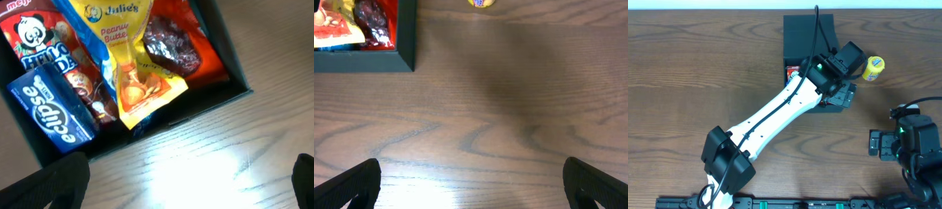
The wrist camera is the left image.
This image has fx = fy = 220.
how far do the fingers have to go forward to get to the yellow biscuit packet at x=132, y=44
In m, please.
0.103
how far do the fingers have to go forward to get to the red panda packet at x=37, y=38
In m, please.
0.123
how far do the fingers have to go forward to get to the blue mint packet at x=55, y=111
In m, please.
0.090
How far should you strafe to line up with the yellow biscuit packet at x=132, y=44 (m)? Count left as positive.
+0.044
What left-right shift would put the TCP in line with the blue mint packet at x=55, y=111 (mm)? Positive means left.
+115
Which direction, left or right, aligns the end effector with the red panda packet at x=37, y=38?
left
